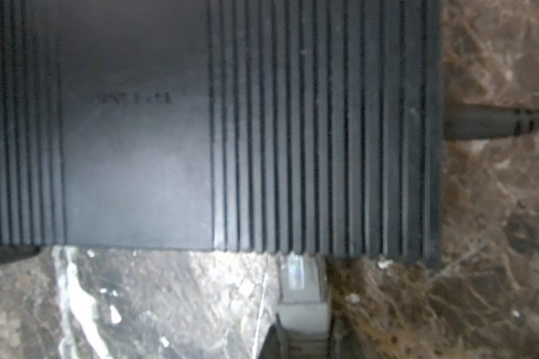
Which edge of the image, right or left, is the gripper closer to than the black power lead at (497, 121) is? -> left
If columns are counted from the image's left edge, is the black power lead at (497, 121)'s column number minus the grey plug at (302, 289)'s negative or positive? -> positive
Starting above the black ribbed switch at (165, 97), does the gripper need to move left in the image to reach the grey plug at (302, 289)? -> no
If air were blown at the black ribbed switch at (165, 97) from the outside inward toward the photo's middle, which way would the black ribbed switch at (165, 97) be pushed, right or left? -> right
